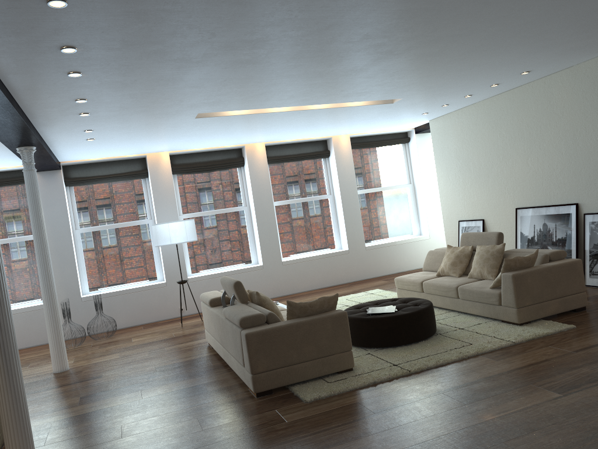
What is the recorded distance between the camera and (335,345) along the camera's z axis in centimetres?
482

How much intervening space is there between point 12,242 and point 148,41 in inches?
256

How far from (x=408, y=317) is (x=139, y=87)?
358 centimetres

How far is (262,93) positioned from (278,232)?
15.7 feet

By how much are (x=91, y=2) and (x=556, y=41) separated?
479 cm

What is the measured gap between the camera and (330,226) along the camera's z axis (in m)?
10.9

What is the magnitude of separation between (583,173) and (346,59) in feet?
13.3

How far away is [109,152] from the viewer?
27.8ft

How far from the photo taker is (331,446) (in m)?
3.45

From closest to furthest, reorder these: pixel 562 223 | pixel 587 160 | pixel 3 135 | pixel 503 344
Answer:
pixel 503 344, pixel 3 135, pixel 587 160, pixel 562 223

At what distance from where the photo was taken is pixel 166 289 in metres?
9.40

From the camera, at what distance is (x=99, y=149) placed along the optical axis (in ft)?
26.6

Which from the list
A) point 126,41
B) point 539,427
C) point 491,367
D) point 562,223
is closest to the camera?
point 539,427

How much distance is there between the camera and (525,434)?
3.22 meters

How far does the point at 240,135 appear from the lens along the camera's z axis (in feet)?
28.7

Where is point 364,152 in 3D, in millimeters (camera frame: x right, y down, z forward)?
(1426, -1565, 11240)

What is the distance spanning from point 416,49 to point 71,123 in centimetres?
398

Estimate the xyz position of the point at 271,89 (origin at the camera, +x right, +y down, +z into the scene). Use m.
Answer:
(-0.31, -1.53, 5.86)

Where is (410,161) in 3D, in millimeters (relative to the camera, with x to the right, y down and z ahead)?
(2496, -1401, 11557)

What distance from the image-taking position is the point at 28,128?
5593 mm

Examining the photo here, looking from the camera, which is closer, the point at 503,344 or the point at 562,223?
the point at 503,344

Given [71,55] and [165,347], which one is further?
[165,347]

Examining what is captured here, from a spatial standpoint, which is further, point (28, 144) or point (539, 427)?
point (28, 144)
